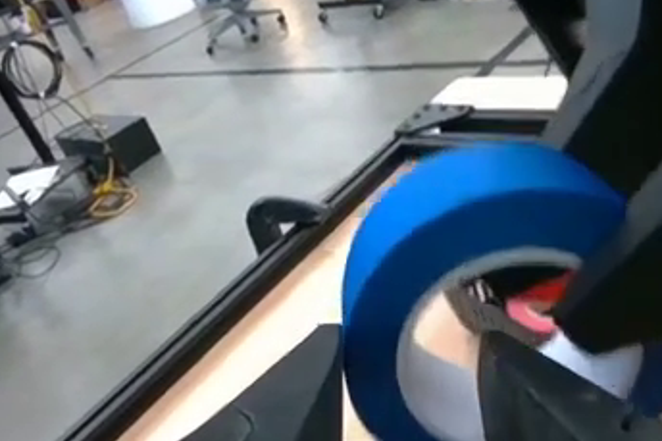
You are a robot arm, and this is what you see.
Q: how should u move the fingers to reach the blue roll near (497, 205) (side, height, depth)
I need it in mm. Answer in JSON. Use signs: + is right and up and forward.
A: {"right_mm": 11, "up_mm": 30, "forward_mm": -7}
